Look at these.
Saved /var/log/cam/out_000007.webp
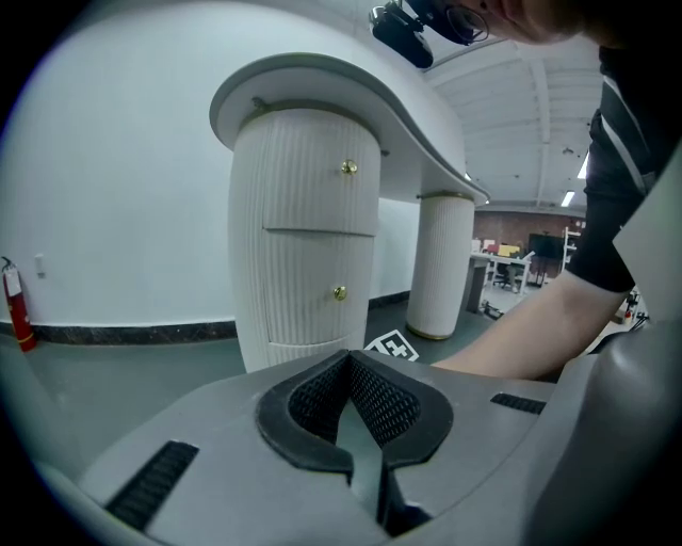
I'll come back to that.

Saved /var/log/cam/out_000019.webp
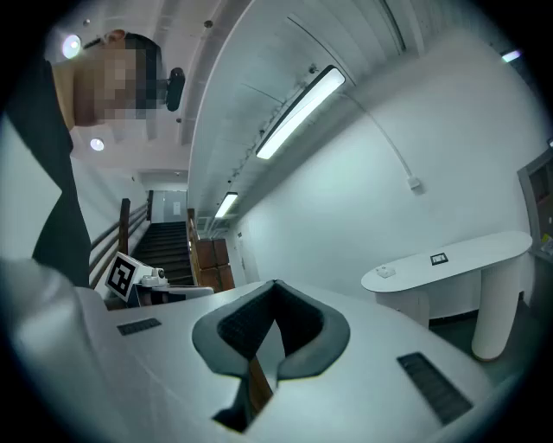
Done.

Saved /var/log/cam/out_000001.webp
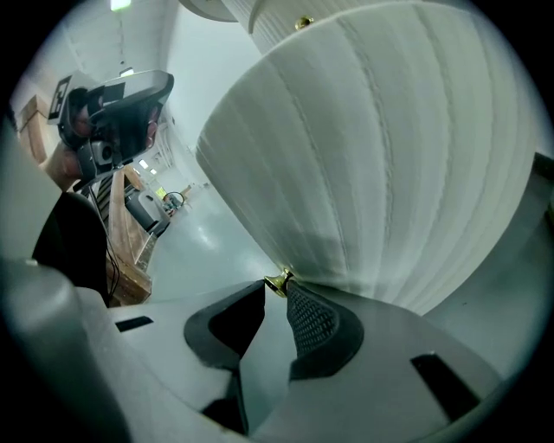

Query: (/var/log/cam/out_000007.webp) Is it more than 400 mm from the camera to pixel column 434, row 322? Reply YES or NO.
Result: YES
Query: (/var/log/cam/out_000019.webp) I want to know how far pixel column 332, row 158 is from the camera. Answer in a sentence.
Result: Pixel column 332, row 158 appears at a camera distance of 1296 mm.
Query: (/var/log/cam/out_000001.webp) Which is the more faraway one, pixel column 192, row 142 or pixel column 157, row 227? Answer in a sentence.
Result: Of pixel column 192, row 142 and pixel column 157, row 227, the one with the larger depth is pixel column 192, row 142.
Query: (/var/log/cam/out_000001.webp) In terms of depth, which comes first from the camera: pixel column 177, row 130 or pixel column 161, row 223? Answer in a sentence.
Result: Comparing how far pixel column 177, row 130 and pixel column 161, row 223 are from the camera, the nearer is pixel column 161, row 223.
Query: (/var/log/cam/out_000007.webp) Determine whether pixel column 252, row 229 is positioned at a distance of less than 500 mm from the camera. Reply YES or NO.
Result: YES
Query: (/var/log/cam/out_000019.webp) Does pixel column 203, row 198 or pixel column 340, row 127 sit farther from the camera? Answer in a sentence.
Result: Of the two, pixel column 203, row 198 and pixel column 340, row 127, the farther is pixel column 203, row 198.
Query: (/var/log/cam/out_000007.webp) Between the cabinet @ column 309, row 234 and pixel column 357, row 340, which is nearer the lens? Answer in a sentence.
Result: Weighing pixel column 357, row 340 against the cabinet @ column 309, row 234 for camera distance, the nearer is the cabinet @ column 309, row 234.
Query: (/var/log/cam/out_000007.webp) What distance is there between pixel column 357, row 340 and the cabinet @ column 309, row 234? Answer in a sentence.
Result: The real-world distance between pixel column 357, row 340 and the cabinet @ column 309, row 234 is approximately 280 mm.
